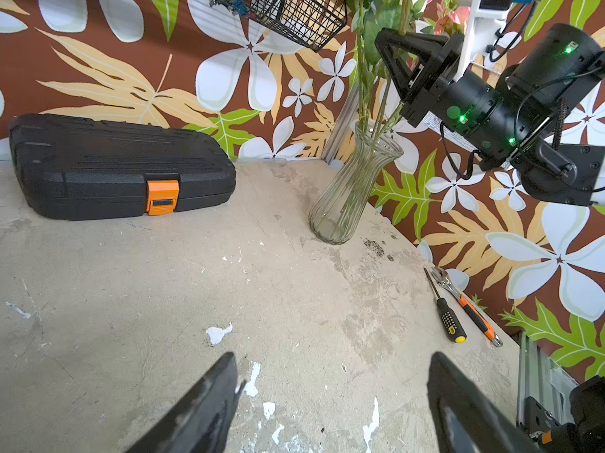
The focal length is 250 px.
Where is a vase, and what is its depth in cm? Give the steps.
Pixel: (336, 213)
Edges: (324, 241), (381, 135)
Size in pixels = sqrt((381 - 324)**2 + (241 - 135)**2) = 120 px
Real size ~ 21.8 cm
Distance = focal length * real size / size in pixels = 250 * 21.8 / 120 = 45.4 cm
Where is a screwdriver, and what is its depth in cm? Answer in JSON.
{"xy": [455, 331], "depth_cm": 47.6}
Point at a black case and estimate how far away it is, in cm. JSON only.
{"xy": [84, 164], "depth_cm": 29.7}
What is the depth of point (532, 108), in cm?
27.5
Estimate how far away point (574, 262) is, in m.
0.550
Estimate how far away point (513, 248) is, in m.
0.615
